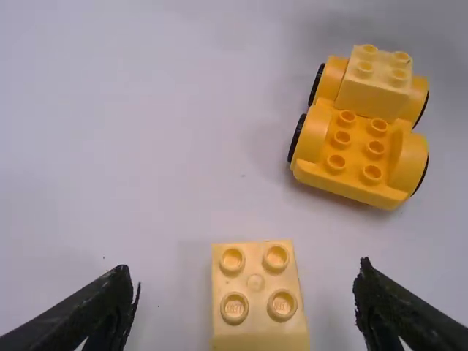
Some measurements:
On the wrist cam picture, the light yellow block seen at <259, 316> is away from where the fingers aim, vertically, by 10 millimetres down.
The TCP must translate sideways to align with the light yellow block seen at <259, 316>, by 6 millimetres right.
